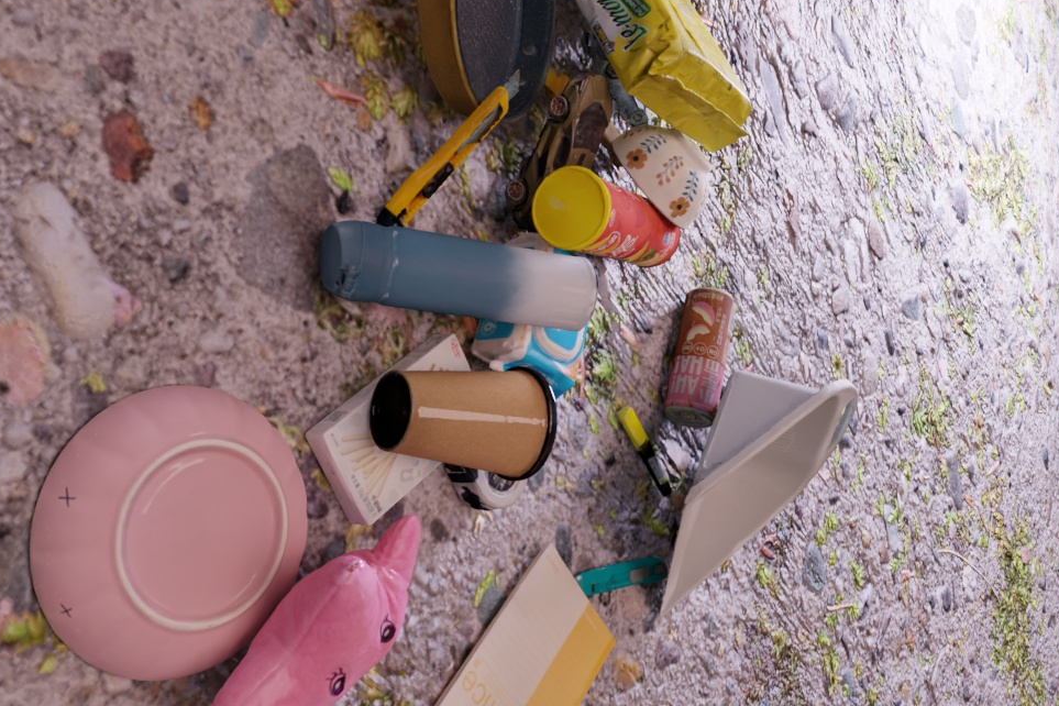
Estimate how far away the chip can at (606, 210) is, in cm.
94.4
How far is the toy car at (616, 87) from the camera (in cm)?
103.9
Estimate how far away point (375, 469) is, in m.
0.794
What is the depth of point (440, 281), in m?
0.764
